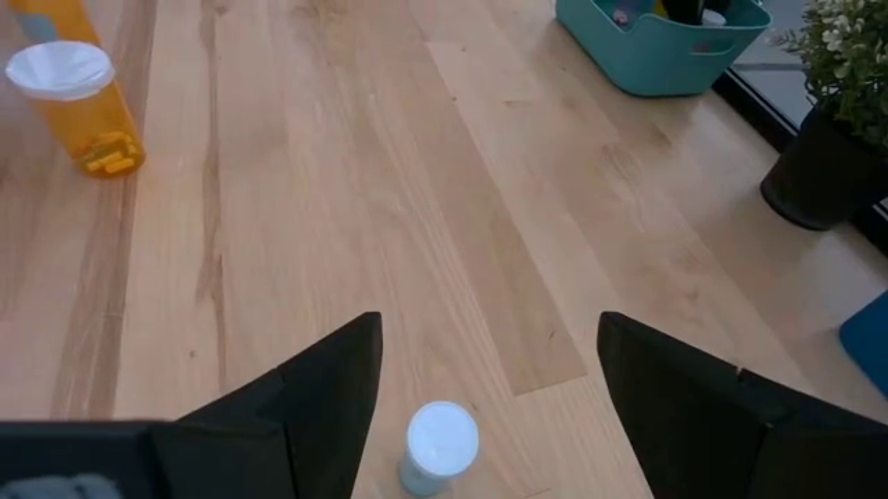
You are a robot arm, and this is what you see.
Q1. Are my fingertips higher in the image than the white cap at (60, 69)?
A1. No.

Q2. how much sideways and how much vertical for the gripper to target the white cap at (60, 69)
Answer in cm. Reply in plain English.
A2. The offset is 21.4 cm to the left and 6.3 cm up.

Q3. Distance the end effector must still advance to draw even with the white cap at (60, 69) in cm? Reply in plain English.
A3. Approx. 15.7 cm.

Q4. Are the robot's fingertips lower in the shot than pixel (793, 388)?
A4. No.

